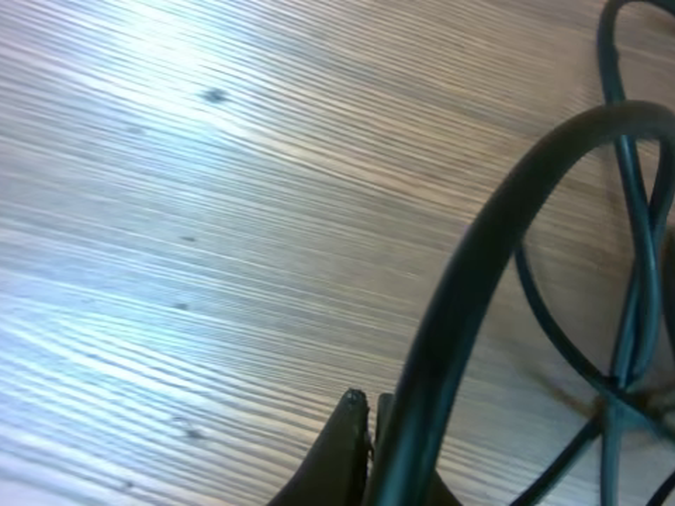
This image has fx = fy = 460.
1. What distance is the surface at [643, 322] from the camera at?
That's 22.9 centimetres.
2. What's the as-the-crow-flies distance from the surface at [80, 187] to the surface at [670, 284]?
Best guess: 31.1 centimetres.
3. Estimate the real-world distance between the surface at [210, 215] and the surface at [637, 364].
Approximately 24.4 centimetres.
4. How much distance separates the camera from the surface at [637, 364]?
About 23.7 centimetres.
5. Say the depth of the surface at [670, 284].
I'd say 22.7 centimetres.
